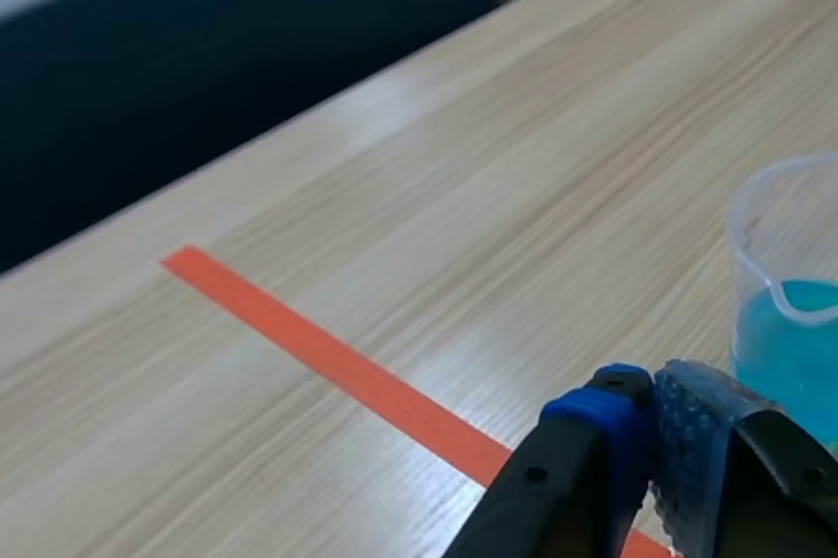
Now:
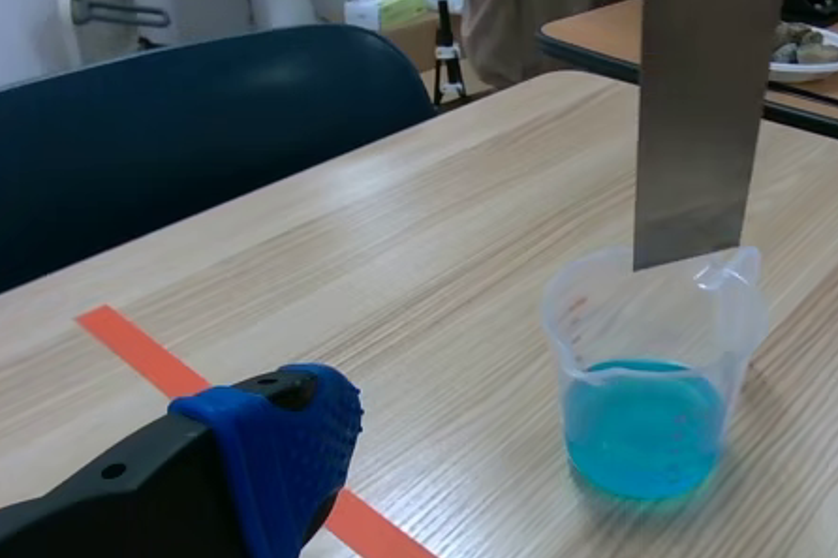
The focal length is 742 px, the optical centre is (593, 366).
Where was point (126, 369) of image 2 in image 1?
[229, 316]
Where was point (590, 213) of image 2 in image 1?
[698, 111]
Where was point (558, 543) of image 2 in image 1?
hidden
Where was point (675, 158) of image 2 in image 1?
out of view
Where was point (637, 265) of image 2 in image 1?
out of view
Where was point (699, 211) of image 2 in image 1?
out of view
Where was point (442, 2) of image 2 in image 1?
out of view
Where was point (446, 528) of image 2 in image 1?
hidden
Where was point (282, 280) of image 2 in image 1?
[375, 206]
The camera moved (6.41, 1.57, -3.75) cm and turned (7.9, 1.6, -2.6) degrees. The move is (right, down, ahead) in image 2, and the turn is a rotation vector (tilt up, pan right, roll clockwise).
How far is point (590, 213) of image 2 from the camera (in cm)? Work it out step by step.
In image 1: (698, 111)
Lens distortion: small
Corrected for the turn = (698, 111) rotated by (-7.9, -1.6, 2.6) degrees = (682, 226)
Shift in x = 682 - 590 = 92 px
Pixels from centre = 682 - 593 = 89 px
Depth = (focal length * move right - pixels from centre * move ahead) / shift = (742 * 6.41 - 89 * (-3.75)) / 92 = (4756.22 - (-333.75)) / 92 = 5089.97 / 92 = 55.3 cm
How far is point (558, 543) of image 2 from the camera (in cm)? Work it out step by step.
In image 1: hidden, so can't triangulate
Estimated depth ~ 32.1 cm
